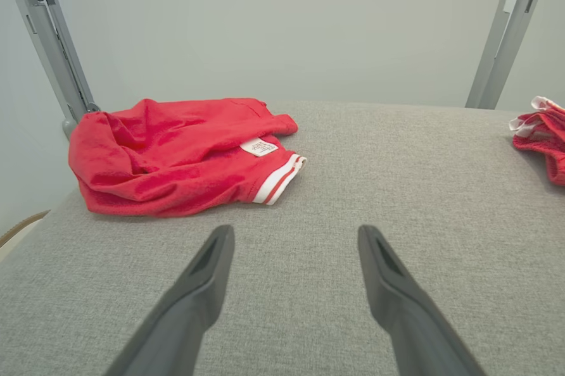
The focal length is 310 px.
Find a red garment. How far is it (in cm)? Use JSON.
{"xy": [161, 163], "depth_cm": 28.7}
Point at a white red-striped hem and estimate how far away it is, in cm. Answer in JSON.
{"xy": [282, 176], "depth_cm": 26.3}
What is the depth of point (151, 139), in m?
0.316
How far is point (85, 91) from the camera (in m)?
0.801
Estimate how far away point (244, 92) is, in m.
0.772
